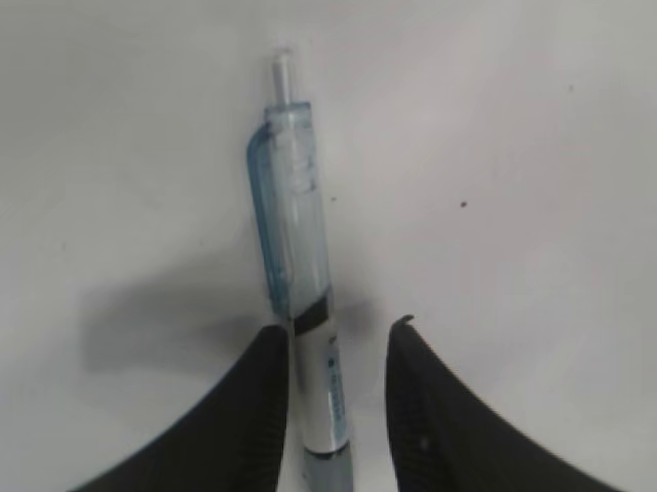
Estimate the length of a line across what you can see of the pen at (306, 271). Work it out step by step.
Real span ≈ 1.5 cm
Endpoints: (267, 276), (329, 269)
Span in the image = √((329 − 267)² + (276 − 269)²) = 62 px
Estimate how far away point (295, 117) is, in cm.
10.8
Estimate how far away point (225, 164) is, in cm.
11.4
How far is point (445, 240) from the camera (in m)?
0.127
